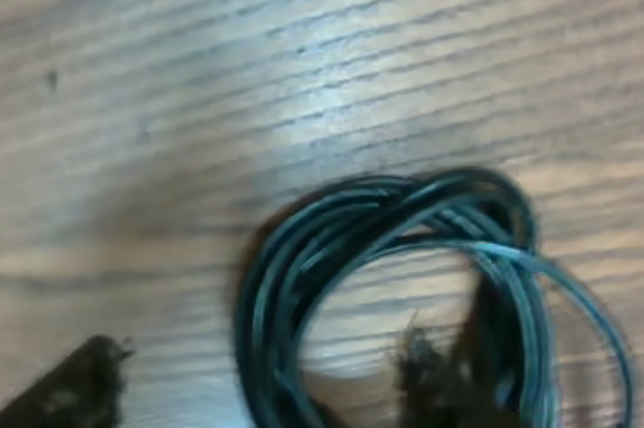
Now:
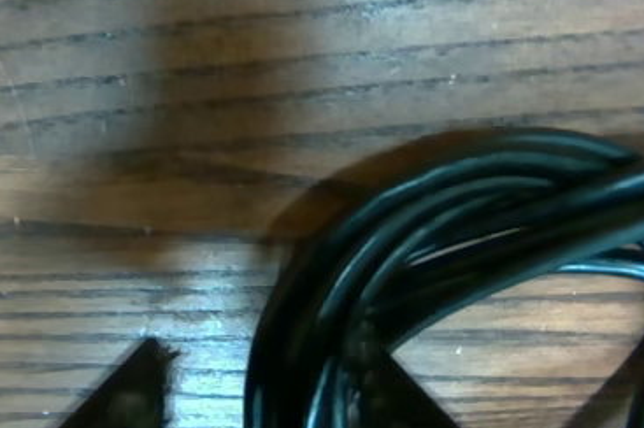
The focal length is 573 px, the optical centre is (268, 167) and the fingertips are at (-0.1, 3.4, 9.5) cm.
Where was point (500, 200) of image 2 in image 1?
[355, 218]
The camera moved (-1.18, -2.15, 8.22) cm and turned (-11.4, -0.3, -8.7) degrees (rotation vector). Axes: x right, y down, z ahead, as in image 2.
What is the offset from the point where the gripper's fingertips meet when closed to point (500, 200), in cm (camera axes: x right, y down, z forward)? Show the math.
In image 1: (355, 218)
Lens distortion: small
Corrected for the turn = (355, 218) rotated by (11.4, 0.3, 8.7) degrees = (358, 117)
Shift in x = 358 - 500 = -142 px
Pixels from centre = 358 - 268 = 90 px
Depth = (focal length * move right - pixels from centre * move ahead) / shift = (573 * (-1.18) - 90 * 8.22) / (-142) = (-676.14 - 739.8) / (-142) = -1415.94 / (-142) = 10.0 cm
Right of the camera = (x - centre x) * depth / focal length = (500 - 268) * 10.0 / 573 = 4.0 cm
Down from the camera = (y - centre y) * depth / focal length = (200 - 167) * 10.0 / 573 = 0.6 cm
Offset = (right, down, depth) - fingertips = (4.0, 0.6, 10.0) - (-0.1, 3.4, 9.5) = (4.1, -2.8, 0.5) cm
If I closed now, would that point be between the fingertips? no
